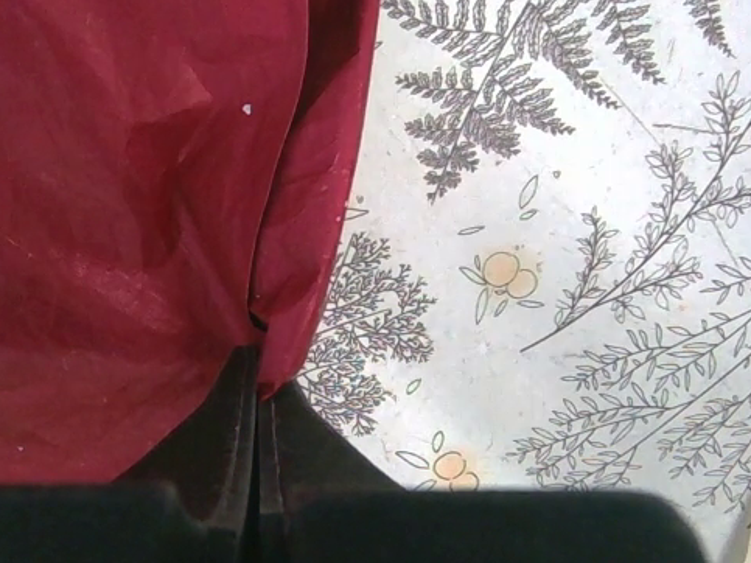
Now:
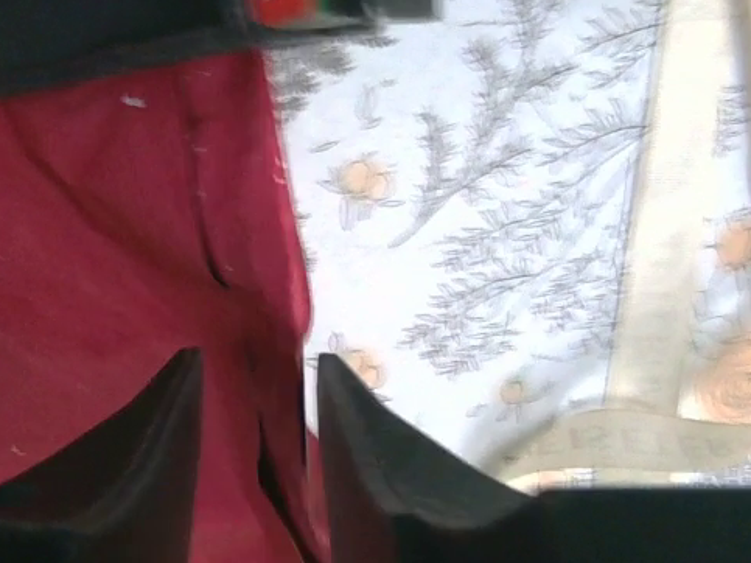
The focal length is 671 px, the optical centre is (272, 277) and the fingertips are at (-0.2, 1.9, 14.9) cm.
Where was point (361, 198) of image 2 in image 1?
[499, 292]
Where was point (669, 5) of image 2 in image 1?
out of view
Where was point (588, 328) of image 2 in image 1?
[718, 477]
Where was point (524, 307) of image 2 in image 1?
[651, 440]
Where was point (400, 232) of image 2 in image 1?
[534, 336]
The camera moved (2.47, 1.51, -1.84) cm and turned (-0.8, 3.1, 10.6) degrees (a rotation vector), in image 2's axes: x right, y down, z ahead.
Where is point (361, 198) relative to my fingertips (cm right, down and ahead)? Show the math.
Same point in image 1: (499, 292)
Lens distortion: small
Corrected for the turn = (499, 292) rotated by (0.8, -3.1, -10.6) degrees = (458, 244)
Disparity in x = 458 - 361 = 97 px
Pixels from centre = 458 - 272 = 186 px
Depth = (focal length * move right - pixels from centre * move ahead) / disparity = (671 * 2.47 - 186 * (-1.84)) / 97 = (1657.37 - (-342.24)) / 97 = 1999.61 / 97 = 20.6 cm
Right of the camera = (x - centre x) * depth / focal length = (361 - 272) * 20.6 / 671 = 2.7 cm
Down from the camera = (y - centre y) * depth / focal length = (198 - 277) * 20.6 / 671 = -2.4 cm
Offset = (right, down, depth) - fingertips = (2.7, -2.4, 20.6) - (-0.2, 1.9, 14.9) = (2.9, -4.3, 5.7) cm
If I closed now, would that point be between the fingertips? no
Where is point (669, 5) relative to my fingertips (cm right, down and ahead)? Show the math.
Same point in image 1: out of view, so can't triangulate
Depth by eye ≈ 20.1 cm
Right of the camera ≈ 12.1 cm
Down from the camera ≈ -8.3 cm
Offset = (right, down, depth) - fingertips = (12.1, -8.3, 20.1) - (-0.2, 1.9, 14.9) = (12.3, -10.2, 5.2) cm
If I closed now, would that point be between the fingertips? no
